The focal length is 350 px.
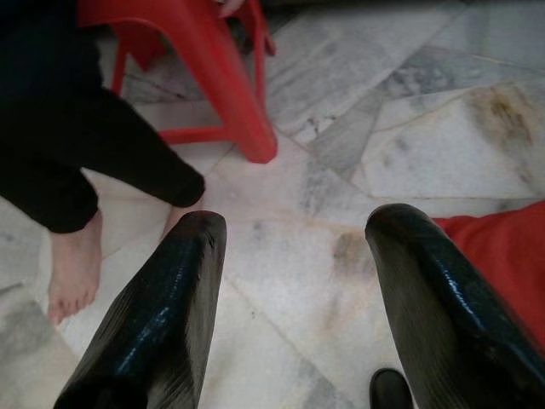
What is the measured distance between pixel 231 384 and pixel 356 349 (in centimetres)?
23.5

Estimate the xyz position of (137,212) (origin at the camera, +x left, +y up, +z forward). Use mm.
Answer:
(307, -21, 772)

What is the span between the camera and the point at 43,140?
0.356 meters

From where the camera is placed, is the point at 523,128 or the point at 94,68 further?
the point at 523,128

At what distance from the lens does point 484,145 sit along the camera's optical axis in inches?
27.12

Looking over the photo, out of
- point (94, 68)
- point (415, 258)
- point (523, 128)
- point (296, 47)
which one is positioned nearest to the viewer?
point (415, 258)

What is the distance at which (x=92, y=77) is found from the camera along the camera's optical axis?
1.196 feet

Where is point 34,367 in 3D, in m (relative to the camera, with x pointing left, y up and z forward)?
(0.492, -0.338, 0.703)

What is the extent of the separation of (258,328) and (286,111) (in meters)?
0.468

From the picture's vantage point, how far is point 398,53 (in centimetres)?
78.7

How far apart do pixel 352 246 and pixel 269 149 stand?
0.851 feet

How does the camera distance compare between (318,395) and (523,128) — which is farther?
(523,128)

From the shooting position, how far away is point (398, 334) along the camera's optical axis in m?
0.082

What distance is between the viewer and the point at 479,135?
69.7 cm

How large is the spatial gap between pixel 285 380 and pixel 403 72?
27.03 inches

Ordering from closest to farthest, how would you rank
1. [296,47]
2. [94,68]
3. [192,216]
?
[192,216] < [94,68] < [296,47]

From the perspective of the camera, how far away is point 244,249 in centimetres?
69.9

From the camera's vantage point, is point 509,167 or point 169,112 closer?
point 509,167

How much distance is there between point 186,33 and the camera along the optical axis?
43.1 cm

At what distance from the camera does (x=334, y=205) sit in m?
0.697

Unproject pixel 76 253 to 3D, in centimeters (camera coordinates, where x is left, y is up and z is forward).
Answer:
(35.3, -9.0, 61.1)

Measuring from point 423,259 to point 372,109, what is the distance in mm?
738

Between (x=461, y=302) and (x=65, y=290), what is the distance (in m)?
0.721
